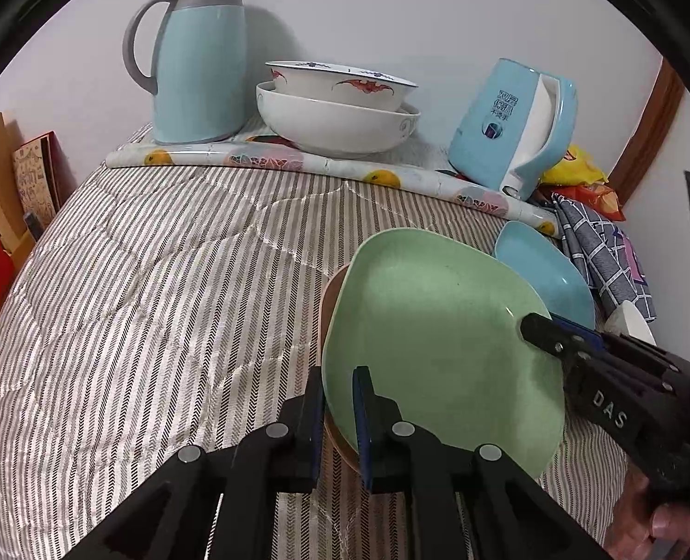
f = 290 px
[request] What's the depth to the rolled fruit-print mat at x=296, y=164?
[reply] 269 millimetres.
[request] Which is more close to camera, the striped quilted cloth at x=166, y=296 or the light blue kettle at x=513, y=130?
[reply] The striped quilted cloth.
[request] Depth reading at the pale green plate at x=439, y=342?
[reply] 163 millimetres.
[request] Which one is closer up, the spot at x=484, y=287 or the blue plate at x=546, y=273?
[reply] The spot at x=484, y=287.
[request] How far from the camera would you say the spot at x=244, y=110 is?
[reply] 326 millimetres.
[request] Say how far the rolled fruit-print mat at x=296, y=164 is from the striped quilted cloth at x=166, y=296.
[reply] 178 millimetres.
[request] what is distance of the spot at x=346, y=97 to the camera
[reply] 236 millimetres.
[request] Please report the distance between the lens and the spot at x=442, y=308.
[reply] 173 millimetres.
